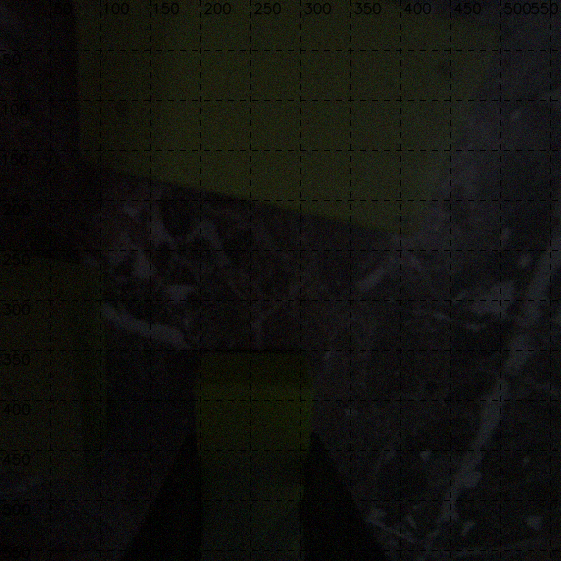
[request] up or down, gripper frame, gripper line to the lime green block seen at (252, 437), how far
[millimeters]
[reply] up: 19
